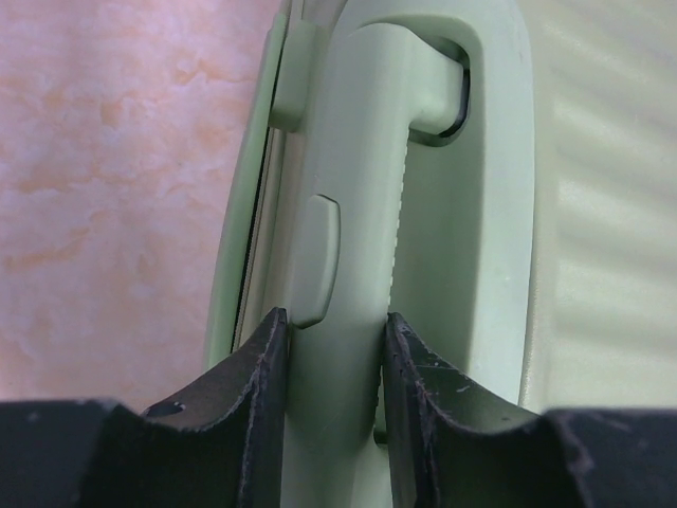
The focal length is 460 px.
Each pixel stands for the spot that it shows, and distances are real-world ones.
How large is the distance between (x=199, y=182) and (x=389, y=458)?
306mm

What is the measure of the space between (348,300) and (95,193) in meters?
0.277

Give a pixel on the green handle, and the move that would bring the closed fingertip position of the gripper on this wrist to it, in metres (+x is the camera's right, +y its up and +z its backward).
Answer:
(357, 211), offset (0.006, 0.032, 0.018)

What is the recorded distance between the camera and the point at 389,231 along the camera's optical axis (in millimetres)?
133

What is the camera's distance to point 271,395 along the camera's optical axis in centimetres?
7.6

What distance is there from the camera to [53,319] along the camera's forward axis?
0.316m

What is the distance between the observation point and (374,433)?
13.0 cm

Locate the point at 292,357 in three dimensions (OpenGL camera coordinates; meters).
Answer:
(-0.010, -0.023, -0.100)

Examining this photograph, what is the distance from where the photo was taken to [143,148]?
344 millimetres

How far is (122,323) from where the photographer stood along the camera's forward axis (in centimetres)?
33.3

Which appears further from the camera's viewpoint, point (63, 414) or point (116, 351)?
point (116, 351)

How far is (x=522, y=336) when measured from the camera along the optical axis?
146mm

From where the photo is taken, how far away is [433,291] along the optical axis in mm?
147

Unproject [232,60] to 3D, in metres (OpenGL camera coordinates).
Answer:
(-0.087, 0.159, -0.374)

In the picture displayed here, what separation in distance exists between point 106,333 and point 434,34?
0.976 feet

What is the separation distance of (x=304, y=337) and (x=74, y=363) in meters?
0.266

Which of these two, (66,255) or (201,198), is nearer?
(66,255)

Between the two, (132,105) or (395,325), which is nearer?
(395,325)
